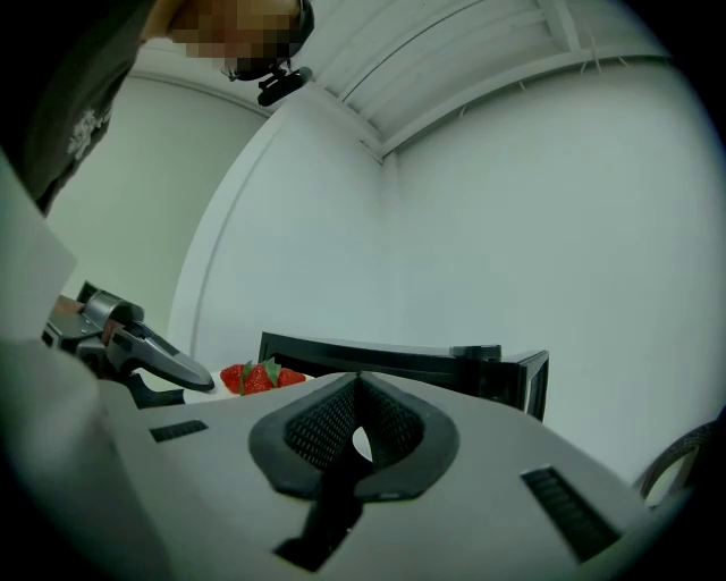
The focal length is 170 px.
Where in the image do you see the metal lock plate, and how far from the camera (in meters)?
no metal lock plate visible

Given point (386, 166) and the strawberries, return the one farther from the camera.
point (386, 166)

